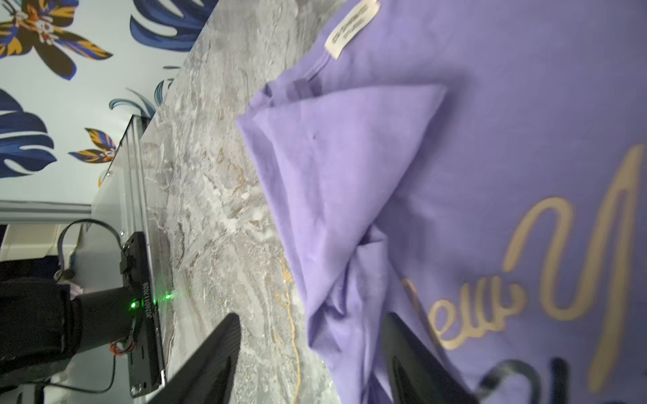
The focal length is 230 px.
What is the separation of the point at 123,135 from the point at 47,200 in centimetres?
23.7

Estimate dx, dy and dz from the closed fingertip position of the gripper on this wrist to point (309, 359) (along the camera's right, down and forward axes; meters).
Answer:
(-0.003, 0.054, 0.062)

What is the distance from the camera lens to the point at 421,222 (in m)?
0.12

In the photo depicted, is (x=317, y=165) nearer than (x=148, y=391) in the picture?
Yes

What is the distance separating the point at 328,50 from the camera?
0.16 meters

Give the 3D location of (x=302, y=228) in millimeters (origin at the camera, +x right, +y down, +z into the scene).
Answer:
(-6, 17, 132)

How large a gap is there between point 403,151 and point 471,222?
0.05 meters

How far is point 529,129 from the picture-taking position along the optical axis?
0.10 metres

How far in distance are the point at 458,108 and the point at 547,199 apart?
53 mm

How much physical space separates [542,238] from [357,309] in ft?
0.28

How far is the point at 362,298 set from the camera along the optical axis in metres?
0.12

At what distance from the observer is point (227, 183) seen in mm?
229

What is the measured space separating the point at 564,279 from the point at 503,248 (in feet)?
0.07

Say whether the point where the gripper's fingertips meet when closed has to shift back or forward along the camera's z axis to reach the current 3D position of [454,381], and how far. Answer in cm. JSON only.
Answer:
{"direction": "back", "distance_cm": 3.4}

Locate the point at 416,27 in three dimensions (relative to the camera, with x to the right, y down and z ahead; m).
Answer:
(0.058, -0.090, 0.128)

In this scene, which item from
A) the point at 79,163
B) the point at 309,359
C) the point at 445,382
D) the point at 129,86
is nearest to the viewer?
the point at 445,382

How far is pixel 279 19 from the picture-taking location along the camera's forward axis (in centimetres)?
19.5

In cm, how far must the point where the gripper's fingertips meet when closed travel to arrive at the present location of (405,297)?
5.2

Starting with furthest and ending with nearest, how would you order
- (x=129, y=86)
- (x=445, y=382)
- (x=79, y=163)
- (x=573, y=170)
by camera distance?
(x=79, y=163) → (x=129, y=86) → (x=573, y=170) → (x=445, y=382)

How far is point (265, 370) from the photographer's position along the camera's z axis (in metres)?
0.18

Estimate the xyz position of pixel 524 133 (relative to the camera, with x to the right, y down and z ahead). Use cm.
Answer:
(9.3, -2.6, 9.9)

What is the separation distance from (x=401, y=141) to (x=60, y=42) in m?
0.43

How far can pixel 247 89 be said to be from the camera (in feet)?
0.70

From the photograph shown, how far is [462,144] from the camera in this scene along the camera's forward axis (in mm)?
111

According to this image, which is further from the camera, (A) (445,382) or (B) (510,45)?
(B) (510,45)

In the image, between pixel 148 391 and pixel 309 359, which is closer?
pixel 309 359

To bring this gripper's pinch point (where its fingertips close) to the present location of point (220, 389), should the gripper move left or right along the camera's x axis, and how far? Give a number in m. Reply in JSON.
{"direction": "left", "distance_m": 0.033}
